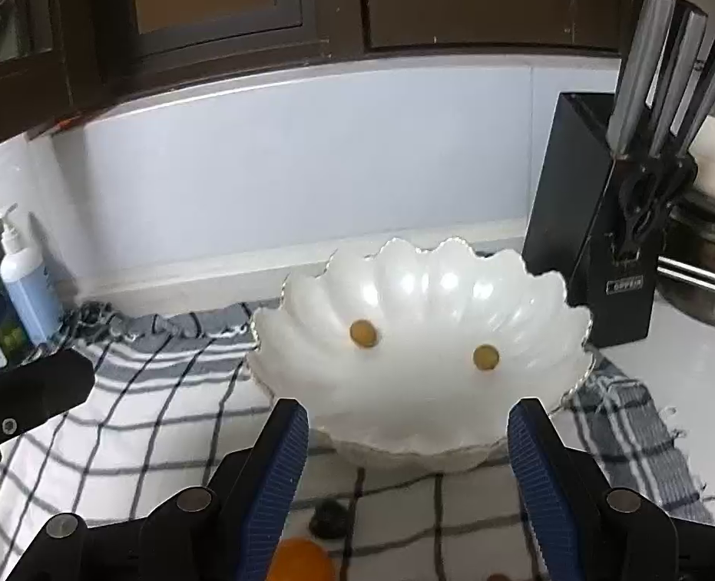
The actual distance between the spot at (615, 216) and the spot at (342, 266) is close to 269 mm.
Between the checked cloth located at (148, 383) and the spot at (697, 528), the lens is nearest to the spot at (697, 528).
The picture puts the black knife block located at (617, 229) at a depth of 364 mm.
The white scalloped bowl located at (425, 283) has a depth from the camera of 491 mm.
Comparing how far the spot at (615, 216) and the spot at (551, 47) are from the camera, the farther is the spot at (551, 47).
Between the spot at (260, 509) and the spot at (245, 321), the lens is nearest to the spot at (260, 509).
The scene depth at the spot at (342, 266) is 487 mm.
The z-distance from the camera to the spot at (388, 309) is 488 mm.
